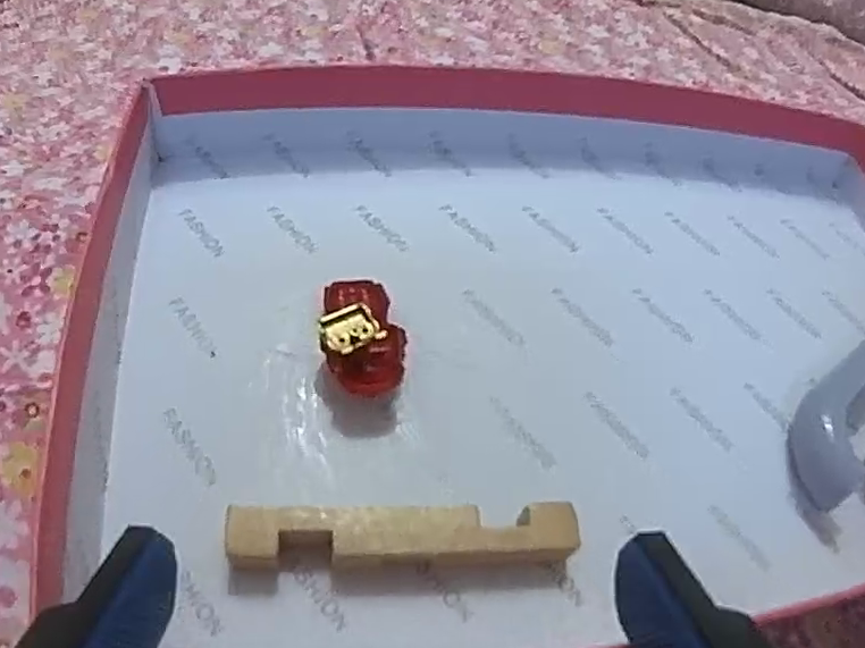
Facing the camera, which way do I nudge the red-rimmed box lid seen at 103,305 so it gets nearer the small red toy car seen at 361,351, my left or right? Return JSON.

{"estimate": "left"}

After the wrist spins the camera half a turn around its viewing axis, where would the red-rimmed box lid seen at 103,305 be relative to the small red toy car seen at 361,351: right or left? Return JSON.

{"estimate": "right"}

